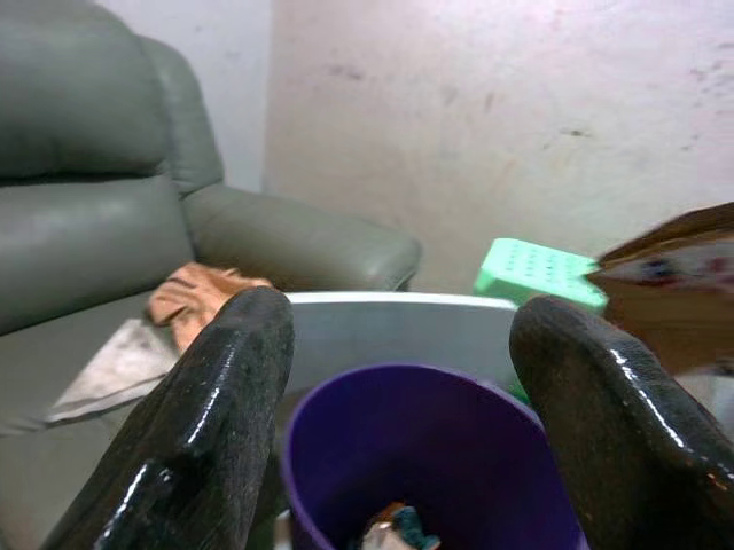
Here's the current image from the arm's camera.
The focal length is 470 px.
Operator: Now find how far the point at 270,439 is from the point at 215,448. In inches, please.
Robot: 1.2
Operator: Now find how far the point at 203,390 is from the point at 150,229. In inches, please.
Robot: 39.2
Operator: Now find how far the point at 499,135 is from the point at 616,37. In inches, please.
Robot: 11.7
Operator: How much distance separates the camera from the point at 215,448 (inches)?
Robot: 2.3
